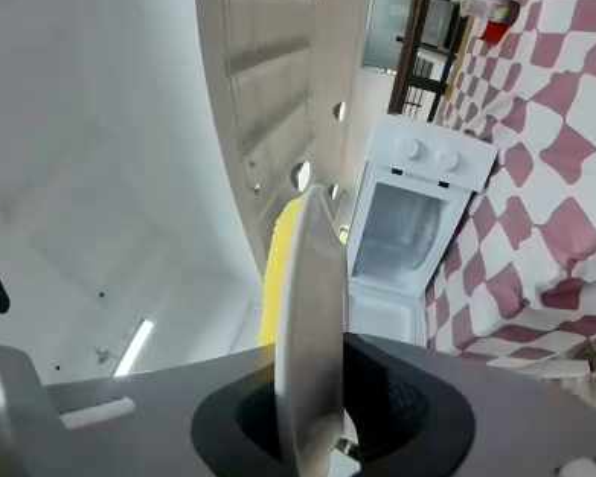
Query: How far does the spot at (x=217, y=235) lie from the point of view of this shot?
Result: 265.2 cm
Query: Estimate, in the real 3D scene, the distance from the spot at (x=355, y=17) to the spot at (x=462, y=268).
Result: 496.9 cm
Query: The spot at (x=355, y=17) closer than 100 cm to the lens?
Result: No
